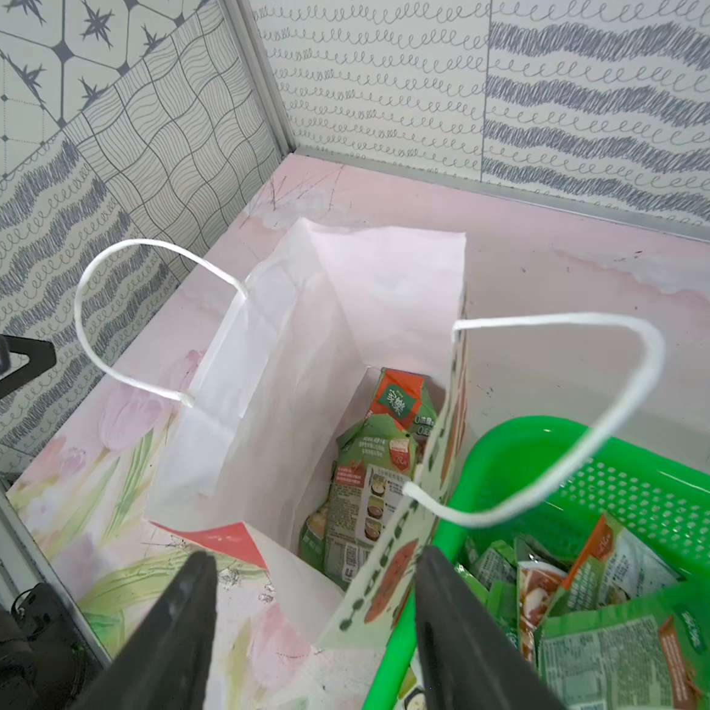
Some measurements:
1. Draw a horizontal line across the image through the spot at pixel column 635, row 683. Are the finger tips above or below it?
Above.
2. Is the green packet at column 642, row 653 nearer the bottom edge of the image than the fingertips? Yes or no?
Yes.
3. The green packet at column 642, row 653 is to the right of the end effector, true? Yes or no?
Yes.
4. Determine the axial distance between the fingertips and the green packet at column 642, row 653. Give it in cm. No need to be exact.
Approximately 9 cm.
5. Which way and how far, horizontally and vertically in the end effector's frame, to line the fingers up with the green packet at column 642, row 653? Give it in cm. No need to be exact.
Right 21 cm, then down 20 cm.
